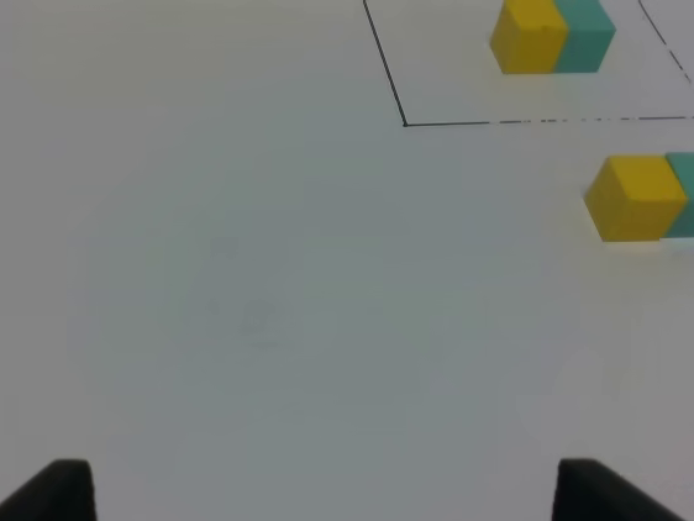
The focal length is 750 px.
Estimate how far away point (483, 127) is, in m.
0.550
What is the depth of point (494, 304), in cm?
45.0
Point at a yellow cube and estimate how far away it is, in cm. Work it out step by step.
Position in the image: (635, 196)
Edge pixels: (636, 156), (636, 240)
Span in the image = 240 - 156 = 84 px
Real span: about 5.4 cm
Distance from the camera = focal length * real span / span in the image = 750 * 5.4 / 84 = 48.2 cm
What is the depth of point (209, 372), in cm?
40.8
